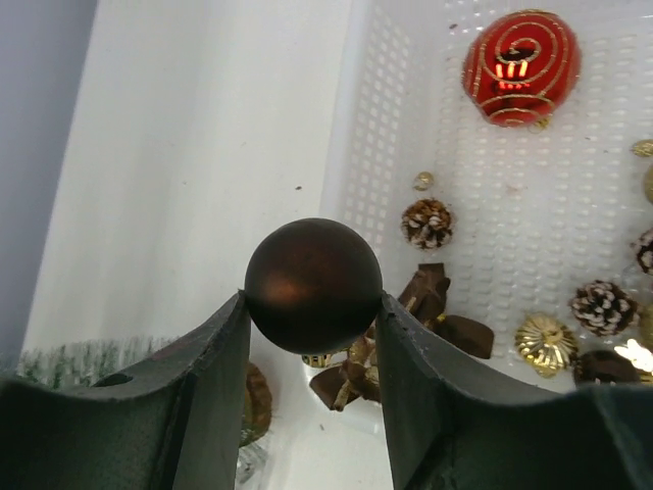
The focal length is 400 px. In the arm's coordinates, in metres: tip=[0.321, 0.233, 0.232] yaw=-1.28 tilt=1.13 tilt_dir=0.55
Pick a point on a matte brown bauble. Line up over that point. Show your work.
Matte brown bauble: pixel (312, 284)
Going straight down, the gripper lands at: (316, 302)
Error right in the image ≈ 0.013 m
Error up in the image ≈ 0.004 m
Image right, in the arm's axes = (cos(yaw), sin(yaw)) = (cos(-1.28), sin(-1.28)) = (0.287, -0.958)
Image up, in the arm's axes = (-sin(yaw), cos(yaw)) = (0.958, 0.287)
Move = error right × image right + error up × image up = 0.013 × (0.287, -0.958) + 0.004 × (0.958, 0.287) = (0.008, -0.011) m
Goal = tip + move = (0.321, 0.233) + (0.008, -0.011) = (0.329, 0.222) m
Length of the move = √(0.008² + (-0.011)²) = 0.014 m
Lined up before the move (within 0.02 m)? 0.014 < 0.02, so yes
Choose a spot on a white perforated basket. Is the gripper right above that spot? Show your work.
White perforated basket: pixel (379, 152)
Going straight down, the gripper lands at: (316, 302)
Error right in the image ≈ -0.026 m (measured in the arm's xy plane; from this camera angle, the point appears right of the landing spot)
Error up in the image ≈ 0.125 m
Image right, in the arm's axes = (cos(yaw), sin(yaw)) = (cos(-1.28), sin(-1.28)) = (0.287, -0.958)
Image up, in the arm's axes = (-sin(yaw), cos(yaw)) = (0.958, 0.287)
Move = error right × image right + error up × image up = -0.026 × (0.287, -0.958) + 0.125 × (0.958, 0.287) = (0.112, 0.061) m
Goal = tip + move = (0.321, 0.233) + (0.112, 0.061) = (0.433, 0.294) m
Length of the move = √(0.112² + 0.061²) = 0.128 m
Lined up (within 0.02 m)? 0.128 ≥ 0.02, so no
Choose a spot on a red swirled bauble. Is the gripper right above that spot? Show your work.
Red swirled bauble: pixel (520, 66)
Going straight down, the gripper lands at: (316, 302)
Error right in the image ≈ 0.078 m
Error up in the image ≈ 0.160 m
Image right, in the arm's axes = (cos(yaw), sin(yaw)) = (cos(-1.28), sin(-1.28)) = (0.287, -0.958)
Image up, in the arm's axes = (-sin(yaw), cos(yaw)) = (0.958, 0.287)
Move = error right × image right + error up × image up = 0.078 × (0.287, -0.958) + 0.160 × (0.958, 0.287) = (0.176, -0.029) m
Goal = tip + move = (0.321, 0.233) + (0.176, -0.029) = (0.497, 0.204) m
Length of the move = √(0.176² + (-0.029)²) = 0.178 m
Lined up (within 0.02 m)? 0.178 ≥ 0.02, so no
